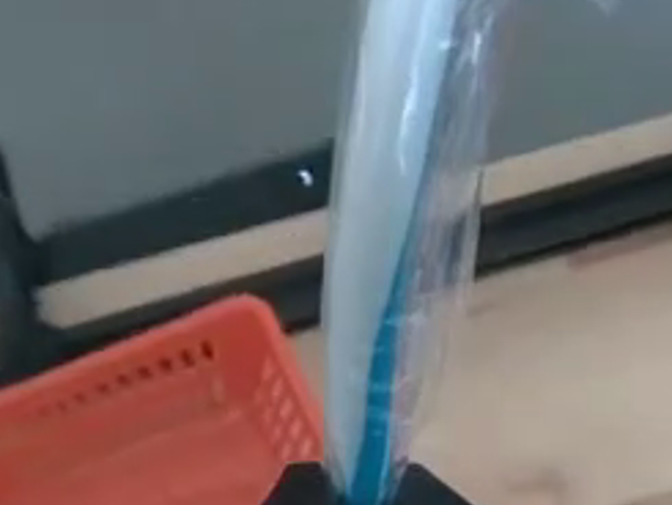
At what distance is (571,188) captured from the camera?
0.35m

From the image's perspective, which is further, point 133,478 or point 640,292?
point 640,292

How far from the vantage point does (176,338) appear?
264 mm

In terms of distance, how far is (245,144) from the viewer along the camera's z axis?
1218 millimetres

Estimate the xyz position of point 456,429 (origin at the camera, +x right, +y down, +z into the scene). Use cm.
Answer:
(4.3, 6.3, 31.6)

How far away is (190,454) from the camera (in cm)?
29.7

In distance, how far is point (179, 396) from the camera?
28.4cm

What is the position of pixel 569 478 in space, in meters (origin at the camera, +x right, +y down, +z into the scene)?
(0.081, 0.080, 0.310)

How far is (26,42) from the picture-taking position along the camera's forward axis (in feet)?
4.20

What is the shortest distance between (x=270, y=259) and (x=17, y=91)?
1026 mm

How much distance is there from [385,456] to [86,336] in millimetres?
233

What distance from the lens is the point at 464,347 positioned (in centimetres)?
33.1

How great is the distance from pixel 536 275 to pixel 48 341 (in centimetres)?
18.3

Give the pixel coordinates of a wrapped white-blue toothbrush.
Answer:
[393,204]

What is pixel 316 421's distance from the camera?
0.26 m
